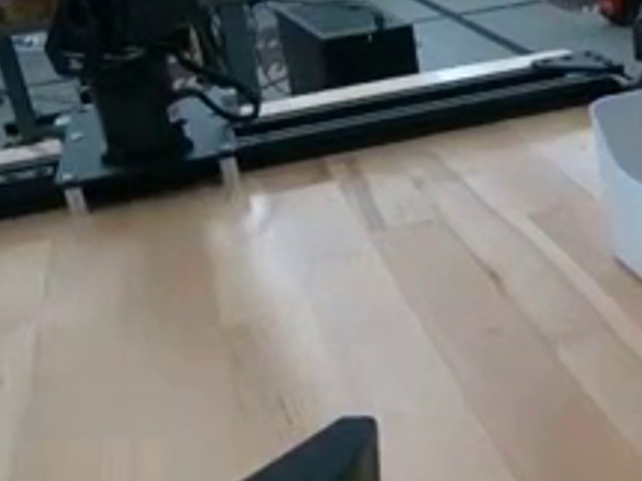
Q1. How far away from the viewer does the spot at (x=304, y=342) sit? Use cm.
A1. 48.7cm.

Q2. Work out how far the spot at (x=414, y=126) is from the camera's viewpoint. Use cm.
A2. 76.2cm.

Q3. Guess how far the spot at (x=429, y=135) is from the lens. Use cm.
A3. 76.6cm.

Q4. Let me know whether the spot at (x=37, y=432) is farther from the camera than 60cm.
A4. No.

